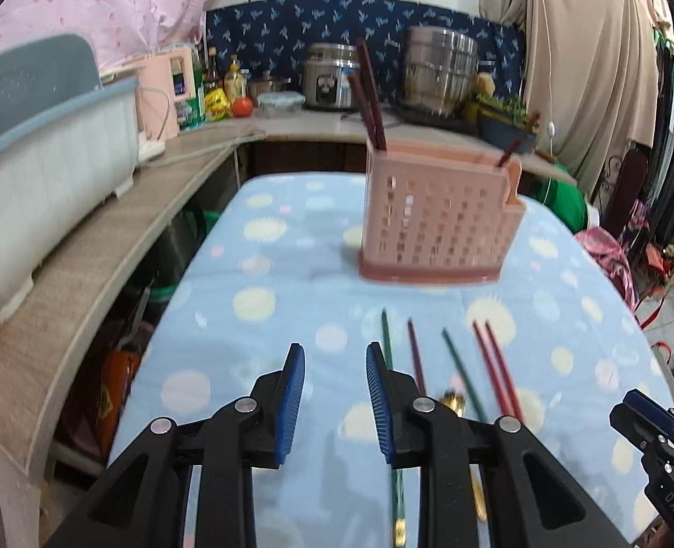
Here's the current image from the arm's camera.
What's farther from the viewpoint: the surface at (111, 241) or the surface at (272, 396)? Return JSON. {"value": "surface at (111, 241)"}
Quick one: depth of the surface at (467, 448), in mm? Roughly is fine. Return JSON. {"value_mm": 57}
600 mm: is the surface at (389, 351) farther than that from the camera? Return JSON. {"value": false}
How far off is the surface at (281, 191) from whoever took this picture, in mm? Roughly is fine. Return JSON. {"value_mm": 497}
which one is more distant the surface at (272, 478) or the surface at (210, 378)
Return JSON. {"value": "surface at (210, 378)"}
